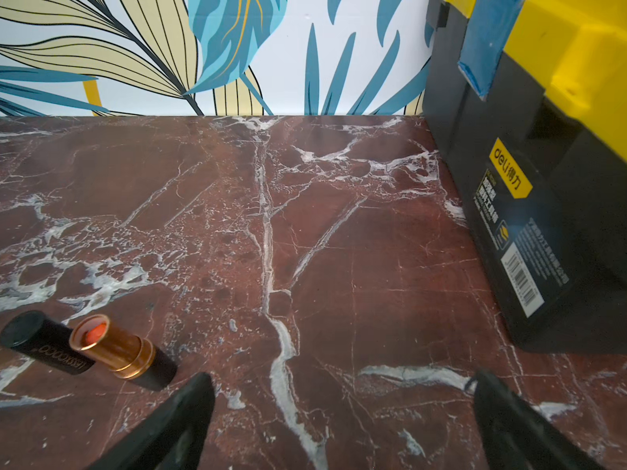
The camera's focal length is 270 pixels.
Depth to the black cap at 36,336, please.
A) 7.4 centimetres
B) 14.5 centimetres
C) 28.2 centimetres
B
Longest side of the lipstick at 135,360 — how long?
A) 6.3 centimetres
B) 10.0 centimetres
C) 4.0 centimetres
A
